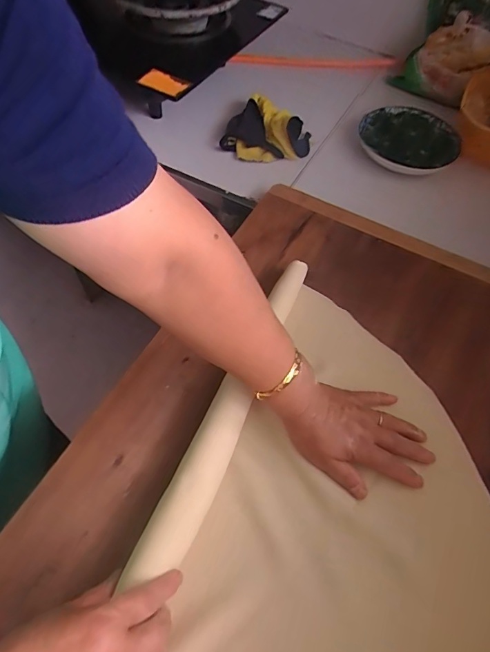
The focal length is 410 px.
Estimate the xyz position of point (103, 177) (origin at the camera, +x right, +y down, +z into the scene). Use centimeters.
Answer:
(-7.3, -7.6, 20.9)

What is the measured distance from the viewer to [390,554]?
384 mm

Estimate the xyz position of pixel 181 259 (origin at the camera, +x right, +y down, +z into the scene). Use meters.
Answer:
(-0.042, -0.044, 0.271)

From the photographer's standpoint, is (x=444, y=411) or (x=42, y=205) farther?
(x=444, y=411)

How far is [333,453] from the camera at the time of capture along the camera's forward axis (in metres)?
0.39

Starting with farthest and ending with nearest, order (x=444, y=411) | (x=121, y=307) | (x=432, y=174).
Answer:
(x=121, y=307)
(x=432, y=174)
(x=444, y=411)

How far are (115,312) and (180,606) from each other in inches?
40.21

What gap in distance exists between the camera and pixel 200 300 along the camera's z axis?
301 mm

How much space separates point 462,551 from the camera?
38.1 centimetres

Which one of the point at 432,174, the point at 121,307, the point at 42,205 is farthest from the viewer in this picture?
the point at 121,307

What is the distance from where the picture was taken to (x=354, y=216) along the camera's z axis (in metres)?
0.62

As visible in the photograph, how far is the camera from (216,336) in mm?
329

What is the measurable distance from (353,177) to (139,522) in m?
0.65

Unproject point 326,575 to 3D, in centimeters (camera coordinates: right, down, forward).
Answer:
(7.7, 23.6, 38.6)

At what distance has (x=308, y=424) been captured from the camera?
0.39m

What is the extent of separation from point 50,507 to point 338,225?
50.8 centimetres

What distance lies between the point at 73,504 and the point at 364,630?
293 millimetres

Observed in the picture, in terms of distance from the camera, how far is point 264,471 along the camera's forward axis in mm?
404

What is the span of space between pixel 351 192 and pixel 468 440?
48.6 cm

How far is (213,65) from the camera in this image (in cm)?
83.8

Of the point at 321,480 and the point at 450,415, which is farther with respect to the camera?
the point at 450,415

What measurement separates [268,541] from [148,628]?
0.439 ft
